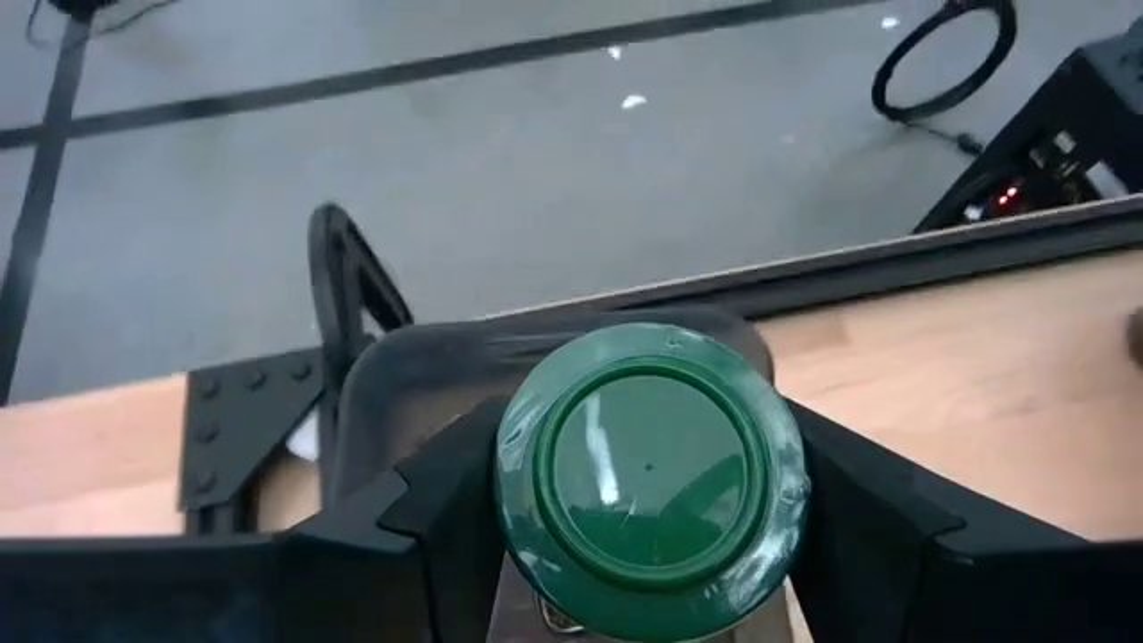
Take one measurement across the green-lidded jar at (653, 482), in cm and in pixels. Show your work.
Real size: about 4.2 cm
Endpoints: (497, 482), (808, 482)
Size in pixels = 808 - 497 = 311 px
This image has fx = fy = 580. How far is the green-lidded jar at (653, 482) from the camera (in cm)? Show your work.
Distance = focal length * real size / size in pixels = 580 * 4.2 / 311 = 7.8 cm
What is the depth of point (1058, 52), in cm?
142.3
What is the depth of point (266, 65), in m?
1.530
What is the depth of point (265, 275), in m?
1.274
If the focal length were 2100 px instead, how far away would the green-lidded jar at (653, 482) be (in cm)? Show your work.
Distance = focal length * real size / size in pixels = 2100 * 4.2 / 311 = 28.4 cm
